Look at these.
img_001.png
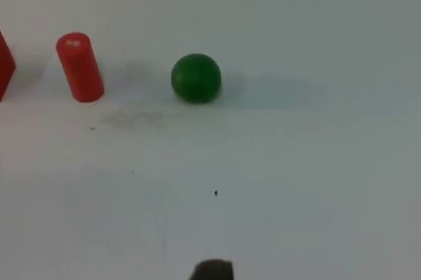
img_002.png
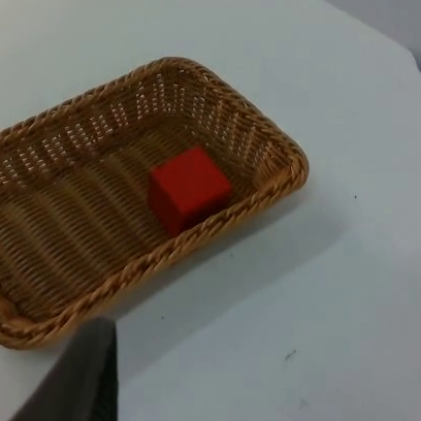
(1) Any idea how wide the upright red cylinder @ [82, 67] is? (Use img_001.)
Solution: 2.8 cm
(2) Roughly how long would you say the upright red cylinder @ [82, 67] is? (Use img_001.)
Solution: 6.6 cm
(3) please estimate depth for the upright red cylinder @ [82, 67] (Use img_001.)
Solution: 54.1 cm
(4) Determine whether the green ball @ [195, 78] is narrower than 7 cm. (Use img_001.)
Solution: Yes
